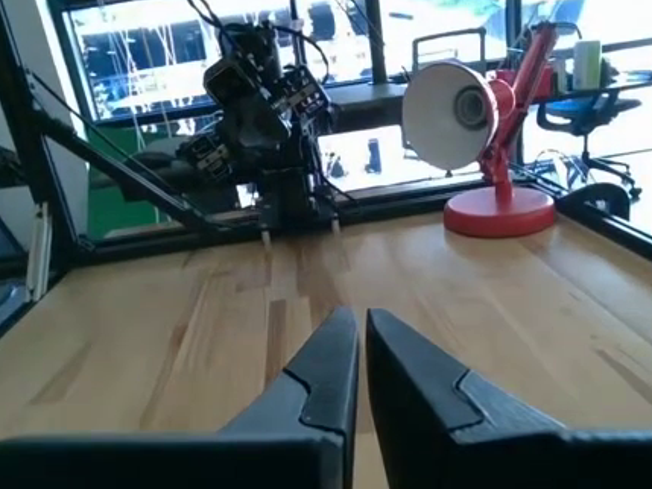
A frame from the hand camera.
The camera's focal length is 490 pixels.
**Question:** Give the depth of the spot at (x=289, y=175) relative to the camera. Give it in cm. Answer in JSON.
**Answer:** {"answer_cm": 74.4}

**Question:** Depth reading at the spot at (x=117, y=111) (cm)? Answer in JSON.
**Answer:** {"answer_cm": 337.6}

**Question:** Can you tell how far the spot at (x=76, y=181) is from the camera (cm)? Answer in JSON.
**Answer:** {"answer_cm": 81.4}

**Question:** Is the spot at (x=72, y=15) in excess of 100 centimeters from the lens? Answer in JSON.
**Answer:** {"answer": true}

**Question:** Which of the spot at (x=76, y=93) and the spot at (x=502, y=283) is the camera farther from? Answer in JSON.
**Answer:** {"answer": "spot at (x=76, y=93)"}

